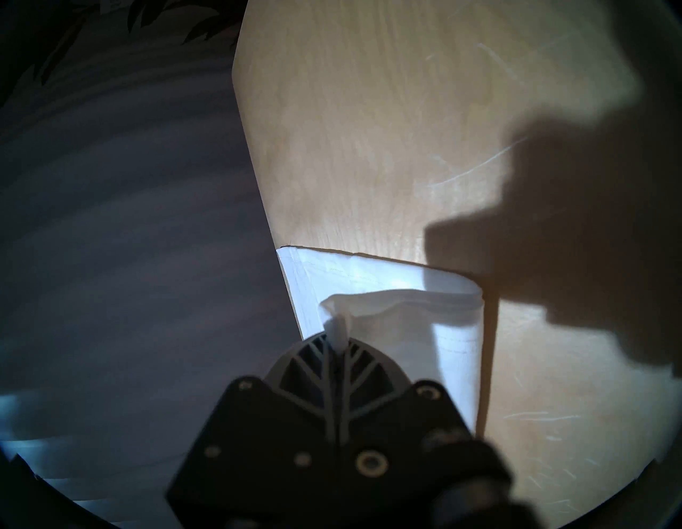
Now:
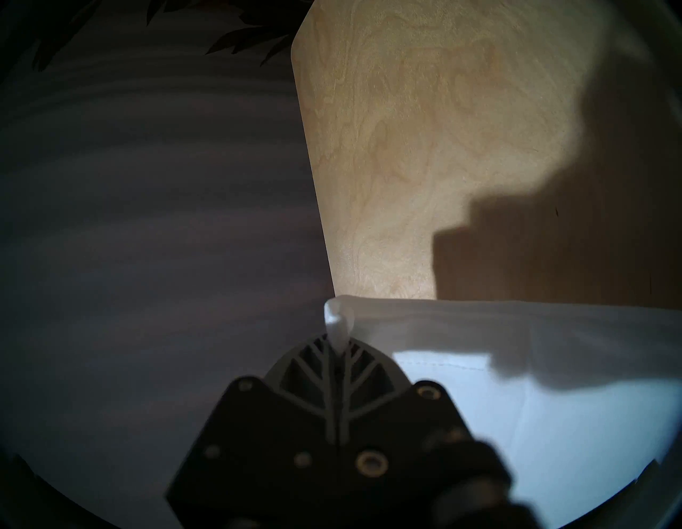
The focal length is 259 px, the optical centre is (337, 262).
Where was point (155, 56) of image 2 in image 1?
[140, 51]
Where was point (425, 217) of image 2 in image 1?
[285, 203]
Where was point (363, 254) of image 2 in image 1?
[275, 218]
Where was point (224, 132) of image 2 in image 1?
[206, 109]
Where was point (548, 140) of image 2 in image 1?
[301, 179]
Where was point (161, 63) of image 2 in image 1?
[146, 56]
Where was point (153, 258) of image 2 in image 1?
[163, 219]
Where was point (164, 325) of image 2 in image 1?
[178, 268]
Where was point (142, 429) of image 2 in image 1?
[168, 347]
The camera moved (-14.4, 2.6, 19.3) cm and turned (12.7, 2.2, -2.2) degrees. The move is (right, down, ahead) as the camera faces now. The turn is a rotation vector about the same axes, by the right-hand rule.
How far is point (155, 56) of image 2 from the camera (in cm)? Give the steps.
Match in image 1: (140, 51)
Lens distortion: too large to triangulate
Estimated depth ≈ 63.1 cm
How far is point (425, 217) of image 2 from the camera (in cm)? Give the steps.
Match in image 1: (285, 203)
Lens distortion: small
Corrected for the turn = (285, 203) rotated by (-12.7, -2.2, 2.2) degrees = (277, 259)
Shift in x = 277 − 425 = -148 px
Pixels from centre = 277 − 337 = -60 px
Depth = (focal length × move right − pixels from centre × move ahead) / shift = (259 × (-14.4) − (-60) × 19.3) / (-148) = (-3729.6 − (-1158)) / (-148) = -2571.6 / (-148) = 17.4 cm
